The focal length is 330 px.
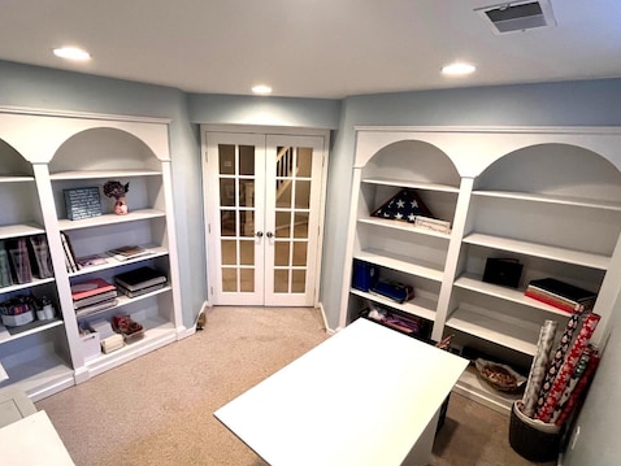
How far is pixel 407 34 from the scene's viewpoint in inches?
52.6

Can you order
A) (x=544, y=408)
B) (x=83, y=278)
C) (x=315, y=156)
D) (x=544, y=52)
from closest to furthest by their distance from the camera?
(x=544, y=52)
(x=544, y=408)
(x=83, y=278)
(x=315, y=156)

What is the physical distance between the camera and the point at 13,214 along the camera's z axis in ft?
7.51

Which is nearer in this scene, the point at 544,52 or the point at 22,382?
the point at 544,52

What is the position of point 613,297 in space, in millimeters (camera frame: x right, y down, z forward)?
(1797, 398, 2063)

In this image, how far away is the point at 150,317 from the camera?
3.33 m

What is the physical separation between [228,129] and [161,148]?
829mm

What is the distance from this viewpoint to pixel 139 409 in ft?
7.60

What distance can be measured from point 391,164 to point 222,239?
196 cm

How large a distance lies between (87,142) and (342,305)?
2.63m

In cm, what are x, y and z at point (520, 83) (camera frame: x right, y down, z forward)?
(129, -91, 221)

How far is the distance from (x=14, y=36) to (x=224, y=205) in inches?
89.3

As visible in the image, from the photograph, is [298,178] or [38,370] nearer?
[38,370]

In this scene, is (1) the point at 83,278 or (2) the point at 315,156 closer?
(1) the point at 83,278

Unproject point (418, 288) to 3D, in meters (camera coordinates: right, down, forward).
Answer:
(1.03, 0.55, 3.24)

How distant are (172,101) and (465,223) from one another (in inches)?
101

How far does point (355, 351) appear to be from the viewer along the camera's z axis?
2.00 metres

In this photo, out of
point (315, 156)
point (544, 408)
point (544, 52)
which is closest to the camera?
point (544, 52)

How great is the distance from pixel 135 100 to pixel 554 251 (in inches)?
127

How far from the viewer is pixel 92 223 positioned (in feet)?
8.13

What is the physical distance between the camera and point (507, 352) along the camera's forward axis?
2.84m

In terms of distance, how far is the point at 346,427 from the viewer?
1.42 m

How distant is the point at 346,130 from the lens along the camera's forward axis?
3.04m
